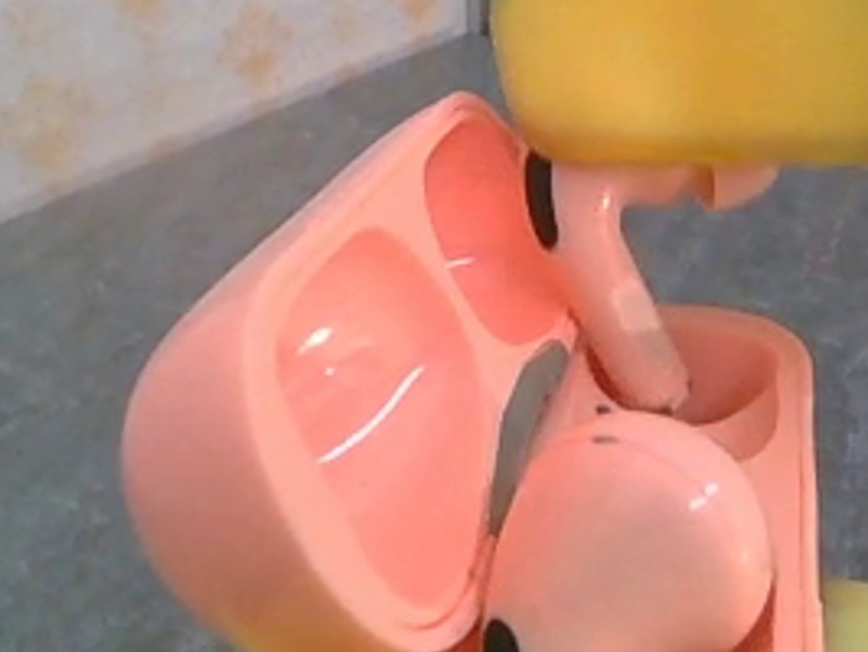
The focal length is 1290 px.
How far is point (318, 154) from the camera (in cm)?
72.9
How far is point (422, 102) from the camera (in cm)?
79.9
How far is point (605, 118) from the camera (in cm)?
9.5
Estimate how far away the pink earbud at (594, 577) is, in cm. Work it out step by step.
Physical size ≈ 1.4 cm
Edge pixels: (491, 570), (768, 589)
Size in pixels = √((768 − 491)² + (589 − 570)²) = 278 px
Distance from the camera = focal length × physical size / size in pixels = 1290 × 1.4 / 278 = 6.5 cm
